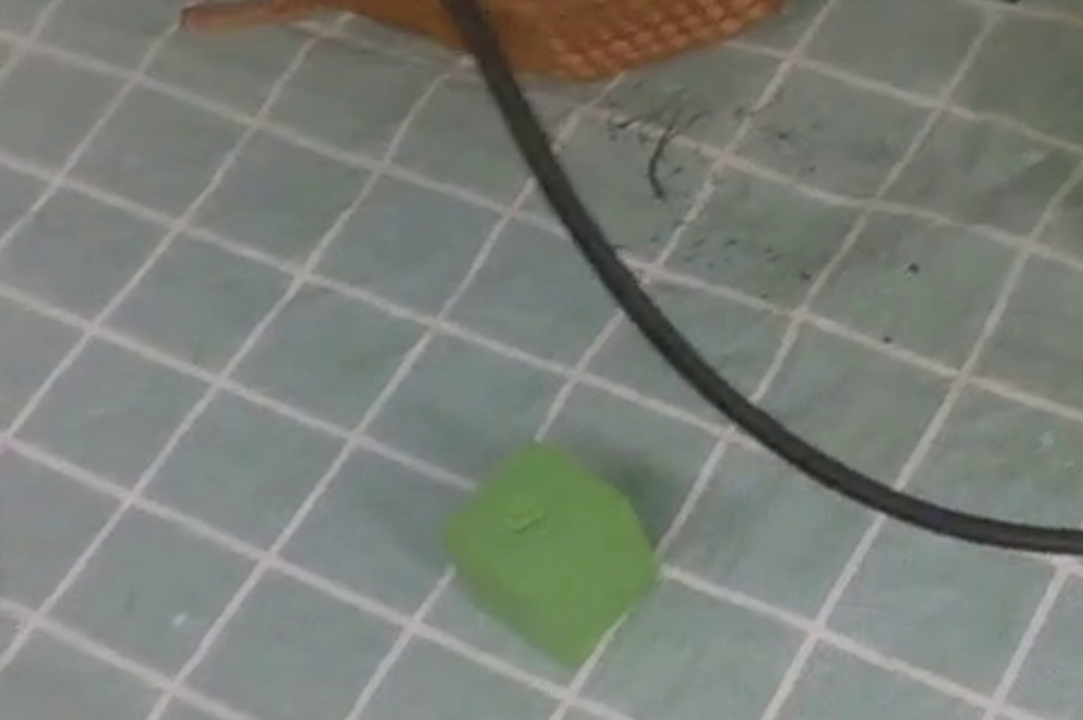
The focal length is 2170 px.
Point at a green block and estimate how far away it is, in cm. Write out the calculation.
Position in the image: (551, 546)
Edges: (480, 486), (625, 615)
Apparent size = √((625 - 480)² + (615 - 486)²) = 194 px
True size ≈ 4.7 cm
Distance from the camera = focal length · true size / apparent size = 2170 · 4.7 / 194 = 52.6 cm
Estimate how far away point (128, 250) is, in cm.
64.5
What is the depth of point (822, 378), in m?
0.57
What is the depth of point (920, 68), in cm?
62.2
